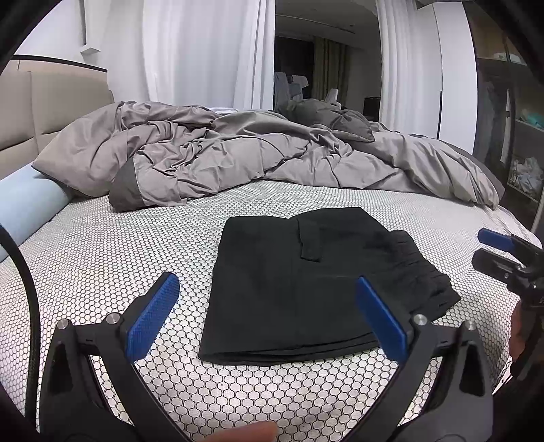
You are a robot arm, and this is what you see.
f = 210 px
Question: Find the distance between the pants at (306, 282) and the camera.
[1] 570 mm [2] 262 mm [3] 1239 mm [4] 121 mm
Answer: [2]

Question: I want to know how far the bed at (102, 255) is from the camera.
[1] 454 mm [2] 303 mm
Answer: [2]

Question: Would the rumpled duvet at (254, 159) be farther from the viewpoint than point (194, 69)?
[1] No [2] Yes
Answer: [1]

